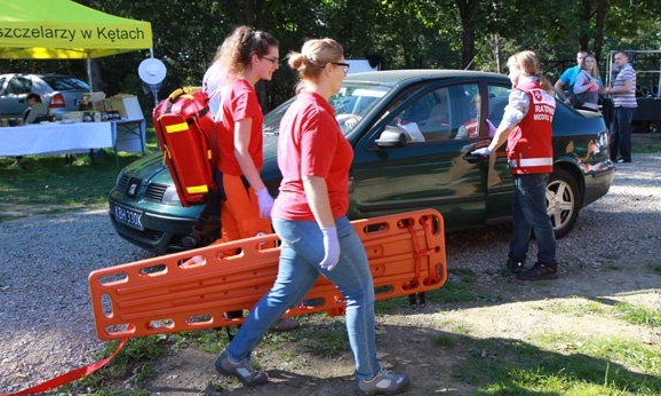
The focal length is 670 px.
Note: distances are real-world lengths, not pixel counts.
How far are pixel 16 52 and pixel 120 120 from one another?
3934mm

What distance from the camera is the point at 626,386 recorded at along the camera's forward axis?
11.3ft

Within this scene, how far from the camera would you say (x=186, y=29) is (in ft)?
74.7

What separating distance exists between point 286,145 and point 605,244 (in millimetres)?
4269

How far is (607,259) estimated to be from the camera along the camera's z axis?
5.82 metres

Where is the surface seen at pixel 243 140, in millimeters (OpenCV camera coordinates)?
(-465, -307, 3585)

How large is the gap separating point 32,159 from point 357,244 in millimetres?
10980

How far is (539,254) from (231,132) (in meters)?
2.79

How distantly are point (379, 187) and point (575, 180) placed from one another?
2219 mm

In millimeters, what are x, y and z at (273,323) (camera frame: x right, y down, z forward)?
(-283, 627, 3381)

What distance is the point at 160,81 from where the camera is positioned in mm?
12723

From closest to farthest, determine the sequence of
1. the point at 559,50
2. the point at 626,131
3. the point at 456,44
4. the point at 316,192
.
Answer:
the point at 316,192 → the point at 626,131 → the point at 456,44 → the point at 559,50

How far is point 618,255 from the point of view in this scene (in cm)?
592

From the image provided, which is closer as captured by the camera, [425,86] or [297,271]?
[297,271]

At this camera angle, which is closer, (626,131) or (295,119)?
(295,119)

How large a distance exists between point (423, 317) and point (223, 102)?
76.2 inches

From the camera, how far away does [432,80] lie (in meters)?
5.61

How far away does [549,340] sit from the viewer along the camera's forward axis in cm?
406

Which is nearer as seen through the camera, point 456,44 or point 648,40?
point 456,44

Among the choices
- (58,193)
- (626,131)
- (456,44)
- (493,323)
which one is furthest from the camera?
(456,44)

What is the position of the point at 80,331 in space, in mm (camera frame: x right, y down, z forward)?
(-1580, 843, 4281)

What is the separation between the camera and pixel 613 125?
453 inches

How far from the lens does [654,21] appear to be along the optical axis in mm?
22758
